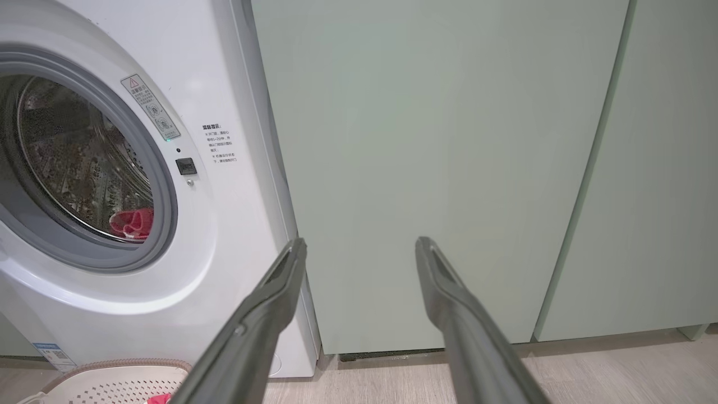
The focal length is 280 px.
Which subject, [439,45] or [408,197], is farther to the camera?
[408,197]

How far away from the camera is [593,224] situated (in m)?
0.426

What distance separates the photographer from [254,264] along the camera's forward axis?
1.439ft

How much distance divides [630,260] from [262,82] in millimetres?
645

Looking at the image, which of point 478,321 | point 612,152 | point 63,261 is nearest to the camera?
point 478,321

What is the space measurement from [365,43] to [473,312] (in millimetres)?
326

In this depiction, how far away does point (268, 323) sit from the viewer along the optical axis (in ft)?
0.245

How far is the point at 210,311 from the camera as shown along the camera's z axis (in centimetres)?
49.1

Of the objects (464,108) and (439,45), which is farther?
(464,108)

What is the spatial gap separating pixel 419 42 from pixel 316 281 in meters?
0.373

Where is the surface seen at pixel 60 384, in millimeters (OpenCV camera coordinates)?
(-564, 299, 479)

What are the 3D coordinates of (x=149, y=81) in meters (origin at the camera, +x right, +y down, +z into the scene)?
(-0.257, -0.176, 0.325)

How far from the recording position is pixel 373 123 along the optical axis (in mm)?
350

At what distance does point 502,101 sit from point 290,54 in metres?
0.261

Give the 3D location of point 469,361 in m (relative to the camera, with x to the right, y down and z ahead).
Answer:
(0.025, 0.032, 0.064)

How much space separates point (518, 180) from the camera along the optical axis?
0.391 m

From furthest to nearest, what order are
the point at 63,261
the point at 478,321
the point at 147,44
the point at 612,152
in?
the point at 63,261 > the point at 612,152 > the point at 147,44 > the point at 478,321

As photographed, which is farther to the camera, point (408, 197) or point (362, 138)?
point (408, 197)

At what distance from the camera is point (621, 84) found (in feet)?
1.082

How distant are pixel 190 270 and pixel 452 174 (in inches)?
17.78

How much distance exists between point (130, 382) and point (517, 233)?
76.9 centimetres

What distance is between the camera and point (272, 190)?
0.390 metres

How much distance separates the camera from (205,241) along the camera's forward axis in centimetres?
43.4
